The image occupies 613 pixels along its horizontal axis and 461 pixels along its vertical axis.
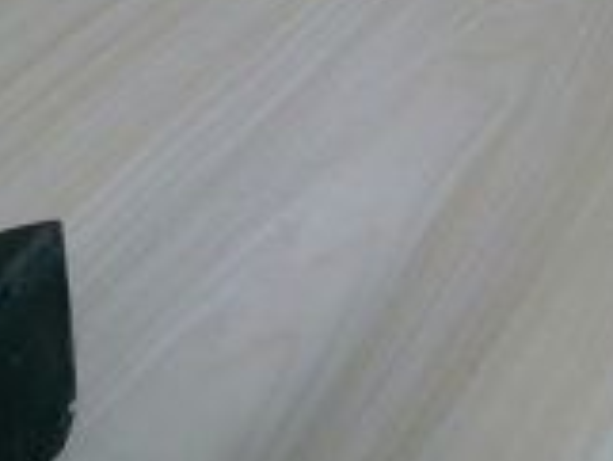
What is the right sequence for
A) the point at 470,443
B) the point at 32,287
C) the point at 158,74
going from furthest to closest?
the point at 158,74
the point at 470,443
the point at 32,287

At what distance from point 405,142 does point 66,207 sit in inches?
4.42

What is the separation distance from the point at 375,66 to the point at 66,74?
0.108m

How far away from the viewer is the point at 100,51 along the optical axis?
0.294 m

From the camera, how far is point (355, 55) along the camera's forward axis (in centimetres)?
29.6

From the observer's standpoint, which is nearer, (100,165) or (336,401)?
(336,401)

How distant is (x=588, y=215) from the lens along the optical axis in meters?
0.266

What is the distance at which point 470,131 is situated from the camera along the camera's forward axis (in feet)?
0.921

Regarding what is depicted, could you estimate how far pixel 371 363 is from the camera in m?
0.240

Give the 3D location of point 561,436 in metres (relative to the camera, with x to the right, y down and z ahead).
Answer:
(0.071, 0.058, 0.231)

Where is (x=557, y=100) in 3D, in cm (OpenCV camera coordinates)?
(8.8, -4.6, 28.9)

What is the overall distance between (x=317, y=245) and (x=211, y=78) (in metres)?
0.076

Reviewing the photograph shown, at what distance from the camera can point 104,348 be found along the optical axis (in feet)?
0.787

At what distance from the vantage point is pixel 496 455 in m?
0.228

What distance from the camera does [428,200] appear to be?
267 millimetres

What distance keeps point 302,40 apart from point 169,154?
0.221 feet

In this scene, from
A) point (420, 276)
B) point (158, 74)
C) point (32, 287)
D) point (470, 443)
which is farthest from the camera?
point (158, 74)

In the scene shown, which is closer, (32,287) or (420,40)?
(32,287)

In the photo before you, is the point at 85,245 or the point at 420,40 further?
the point at 420,40

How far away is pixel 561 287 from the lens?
0.253m

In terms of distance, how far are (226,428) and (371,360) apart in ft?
0.149

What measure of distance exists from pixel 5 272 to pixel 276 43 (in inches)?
8.90

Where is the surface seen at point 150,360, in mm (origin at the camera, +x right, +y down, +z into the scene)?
(-45, 37, 238)
